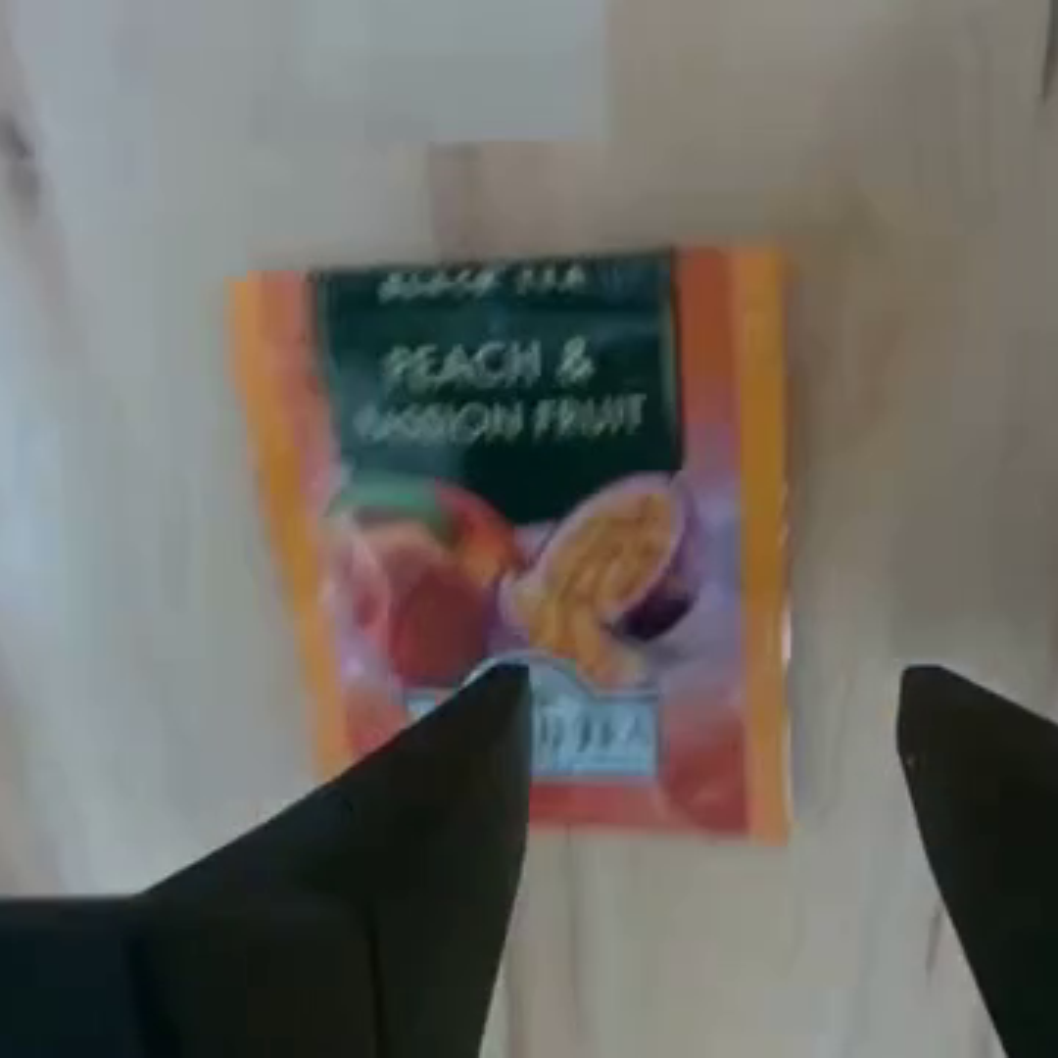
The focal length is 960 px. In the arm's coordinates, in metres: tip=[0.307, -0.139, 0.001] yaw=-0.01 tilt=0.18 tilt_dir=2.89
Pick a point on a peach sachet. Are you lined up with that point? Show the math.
Peach sachet: pixel (509, 521)
Going straight down, the gripper lands at: (720, 676)
Offset right in the image ≈ -0.024 m
Offset up in the image ≈ 0.019 m
Image right, in the arm's axes = (cos(yaw), sin(yaw)) = (cos(-0.01), sin(-0.01)) = (1.000, -0.010)
Image up, in the arm's axes = (-sin(yaw), cos(yaw)) = (0.010, 1.000)
Move = offset right × image right + offset up × image up = -0.024 × (1.000, -0.010) + 0.019 × (0.010, 1.000) = (-0.024, 0.019) m
Target = tip + move = (0.307, -0.139) + (-0.024, 0.019) = (0.283, -0.120) m
Distance to move = √((-0.024)² + 0.019²) = 0.031 m
Lined up (within 0.02 m)? 0.031 ≥ 0.02, so no
